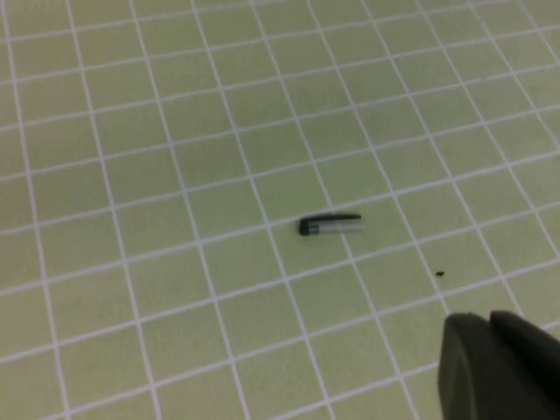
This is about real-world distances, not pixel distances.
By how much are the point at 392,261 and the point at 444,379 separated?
0.260 m

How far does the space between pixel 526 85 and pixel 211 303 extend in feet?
1.066

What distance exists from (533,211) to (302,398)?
223 millimetres

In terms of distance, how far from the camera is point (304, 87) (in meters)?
0.429

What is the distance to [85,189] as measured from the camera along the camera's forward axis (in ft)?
1.212

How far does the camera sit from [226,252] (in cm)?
36.0

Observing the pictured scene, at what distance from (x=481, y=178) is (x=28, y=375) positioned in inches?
13.33

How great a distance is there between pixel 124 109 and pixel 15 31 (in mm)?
113

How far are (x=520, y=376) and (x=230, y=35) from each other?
1.343ft

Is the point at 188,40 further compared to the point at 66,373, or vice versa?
the point at 188,40

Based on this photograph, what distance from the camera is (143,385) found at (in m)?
0.318

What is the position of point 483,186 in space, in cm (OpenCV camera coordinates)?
(15.6, -2.7, 40.4)

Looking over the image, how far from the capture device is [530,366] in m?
0.090

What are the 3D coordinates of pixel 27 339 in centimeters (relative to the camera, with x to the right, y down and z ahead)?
(-15.0, 7.0, 32.2)

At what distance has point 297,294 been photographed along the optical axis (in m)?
0.352

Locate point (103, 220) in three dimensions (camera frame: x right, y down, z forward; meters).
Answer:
(-0.117, -0.001, 0.360)

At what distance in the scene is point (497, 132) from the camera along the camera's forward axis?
1.406 ft

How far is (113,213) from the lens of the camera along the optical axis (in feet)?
1.193

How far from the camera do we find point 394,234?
0.378m
